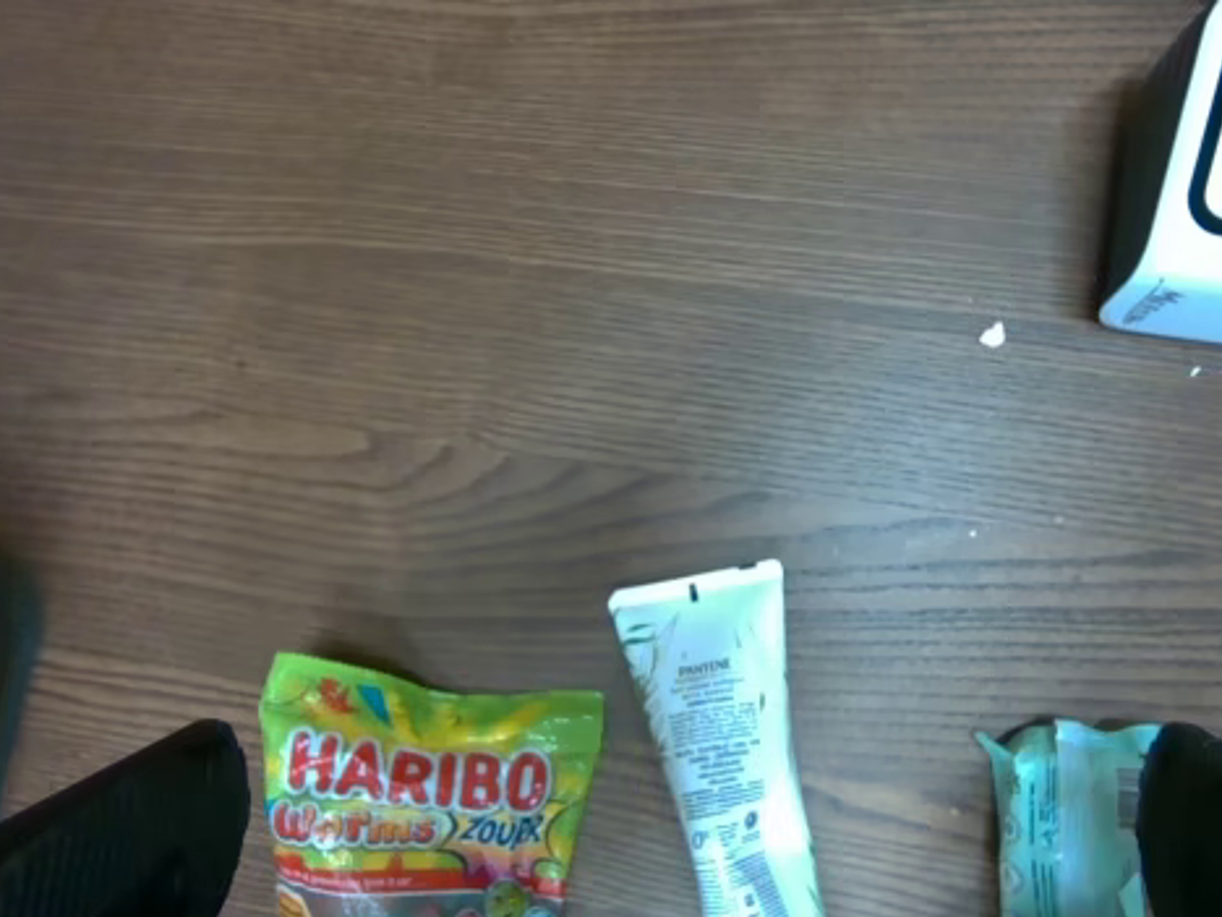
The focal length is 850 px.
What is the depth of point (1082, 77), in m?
0.39
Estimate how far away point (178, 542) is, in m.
0.40
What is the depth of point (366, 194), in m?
0.41
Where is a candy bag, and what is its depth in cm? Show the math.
Location: (424, 782)
Edges: (267, 796), (586, 796)
Span in pixels = 586 - 267 = 319 px
Actual span ≈ 12.9 cm
Distance from the camera = focal length * actual span / span in pixels = 850 * 12.9 / 319 = 34.4 cm
